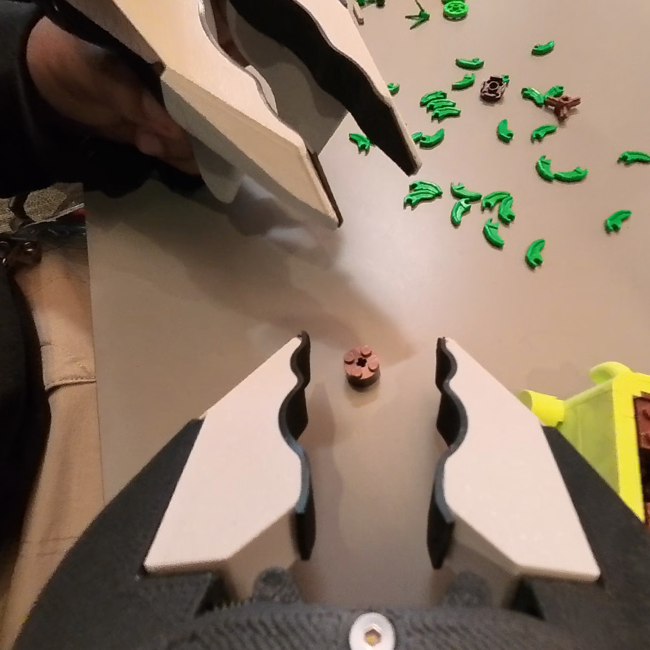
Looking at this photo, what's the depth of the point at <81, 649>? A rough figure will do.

around 5 cm

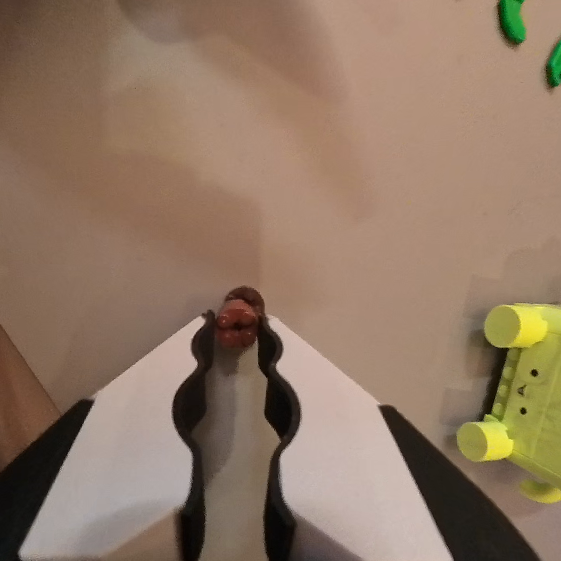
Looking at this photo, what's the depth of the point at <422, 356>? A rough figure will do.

around 19 cm

